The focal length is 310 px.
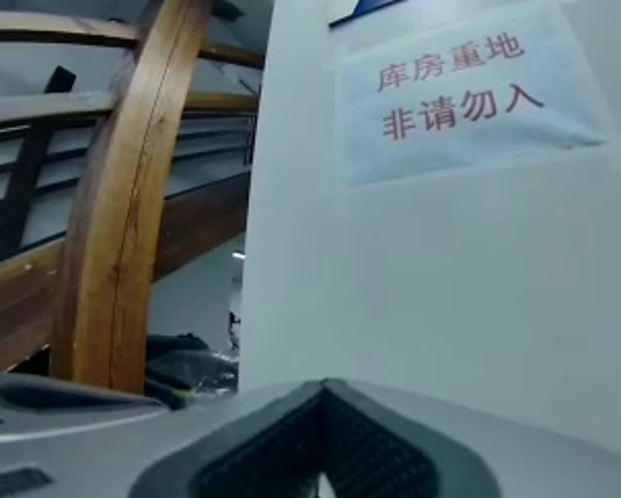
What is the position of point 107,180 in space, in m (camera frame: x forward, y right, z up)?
(0.532, -0.390, 0.126)

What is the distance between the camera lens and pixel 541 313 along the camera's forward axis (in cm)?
23.2

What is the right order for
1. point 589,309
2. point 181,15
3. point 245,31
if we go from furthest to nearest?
1. point 245,31
2. point 181,15
3. point 589,309

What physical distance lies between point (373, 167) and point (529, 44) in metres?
0.24

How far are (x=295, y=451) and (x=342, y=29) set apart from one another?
0.53 m

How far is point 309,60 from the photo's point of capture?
1.455 ft

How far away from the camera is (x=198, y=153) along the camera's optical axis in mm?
2502

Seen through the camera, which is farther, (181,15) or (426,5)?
(181,15)

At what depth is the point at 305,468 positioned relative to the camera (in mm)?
99

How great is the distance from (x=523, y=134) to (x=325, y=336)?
30.0 centimetres

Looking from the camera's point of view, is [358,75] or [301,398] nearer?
[301,398]

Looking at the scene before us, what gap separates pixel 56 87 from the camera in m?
1.41

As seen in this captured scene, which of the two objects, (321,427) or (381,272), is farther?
(381,272)

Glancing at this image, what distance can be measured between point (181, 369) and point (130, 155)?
0.79 metres

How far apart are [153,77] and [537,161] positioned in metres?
0.75

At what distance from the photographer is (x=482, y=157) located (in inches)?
11.14

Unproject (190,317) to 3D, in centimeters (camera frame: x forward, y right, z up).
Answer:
(241.8, -96.6, -56.1)

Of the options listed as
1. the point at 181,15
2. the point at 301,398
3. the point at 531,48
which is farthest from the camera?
the point at 181,15

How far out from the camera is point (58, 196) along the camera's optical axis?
4.991ft

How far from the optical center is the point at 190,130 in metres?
2.45

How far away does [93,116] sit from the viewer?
56.3cm

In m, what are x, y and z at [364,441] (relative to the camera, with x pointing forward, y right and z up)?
(0.086, 0.016, -0.058)

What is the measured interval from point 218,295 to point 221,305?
0.314 ft
